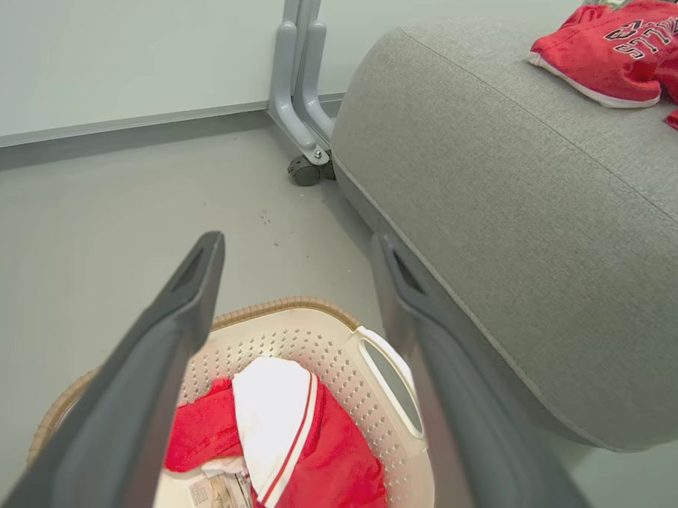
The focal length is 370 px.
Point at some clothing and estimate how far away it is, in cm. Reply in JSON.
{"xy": [625, 52], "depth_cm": 32.3}
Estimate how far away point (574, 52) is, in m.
0.359
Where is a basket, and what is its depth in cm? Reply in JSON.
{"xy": [302, 330], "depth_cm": 40.3}
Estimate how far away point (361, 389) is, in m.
0.377
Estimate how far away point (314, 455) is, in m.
0.350
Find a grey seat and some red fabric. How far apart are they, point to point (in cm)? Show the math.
Grey seat: pixel (578, 221), depth ≈ 32.5 cm
Red fabric: pixel (338, 471), depth ≈ 34.0 cm
Gap in the image plane ≈ 31.9 cm
Depth gap = 34.0 - 32.5 = 1.5 cm
Total distance = sqrt(gap in the image plane^2 + depth gap^2) = sqrt(31.9^2 + 1.5^2) = 31.9 cm
